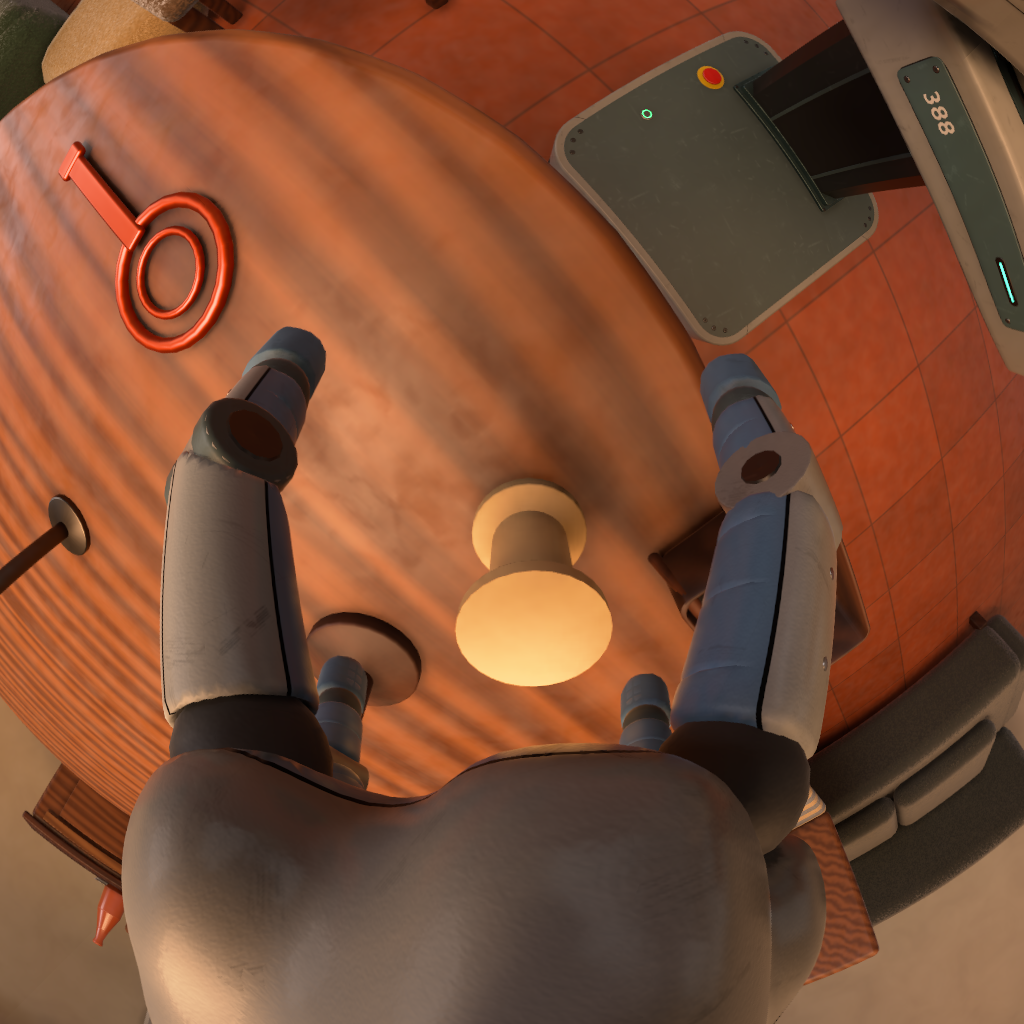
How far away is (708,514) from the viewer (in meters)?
0.259

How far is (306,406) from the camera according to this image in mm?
107

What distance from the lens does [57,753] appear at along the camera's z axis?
555 millimetres

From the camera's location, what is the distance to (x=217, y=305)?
19.5cm

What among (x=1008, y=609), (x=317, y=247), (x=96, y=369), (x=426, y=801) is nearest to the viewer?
(x=426, y=801)

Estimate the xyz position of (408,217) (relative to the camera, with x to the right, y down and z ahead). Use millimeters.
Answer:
(-51, -144, 186)

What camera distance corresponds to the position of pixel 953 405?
2.978 ft

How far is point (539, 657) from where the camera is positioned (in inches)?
7.52

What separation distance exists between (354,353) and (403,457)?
63mm

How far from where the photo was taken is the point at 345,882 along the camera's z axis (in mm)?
28

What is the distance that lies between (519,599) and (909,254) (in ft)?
4.555

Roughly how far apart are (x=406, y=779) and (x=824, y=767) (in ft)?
6.765

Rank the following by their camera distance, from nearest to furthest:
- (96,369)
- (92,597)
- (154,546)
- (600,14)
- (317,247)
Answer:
1. (317,247)
2. (96,369)
3. (154,546)
4. (92,597)
5. (600,14)

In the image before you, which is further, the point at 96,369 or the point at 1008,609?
the point at 1008,609

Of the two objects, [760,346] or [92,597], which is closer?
[92,597]

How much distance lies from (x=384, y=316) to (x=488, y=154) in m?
0.098

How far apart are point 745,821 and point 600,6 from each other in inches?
49.01

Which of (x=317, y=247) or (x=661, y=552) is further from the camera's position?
(x=661, y=552)

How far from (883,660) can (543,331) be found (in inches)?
82.03

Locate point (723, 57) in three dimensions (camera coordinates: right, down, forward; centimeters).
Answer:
(35.2, -75.6, 42.0)

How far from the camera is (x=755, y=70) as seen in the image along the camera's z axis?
42.3cm

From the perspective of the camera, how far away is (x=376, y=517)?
262mm

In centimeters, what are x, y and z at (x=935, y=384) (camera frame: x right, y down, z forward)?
(125.0, -37.6, 88.6)
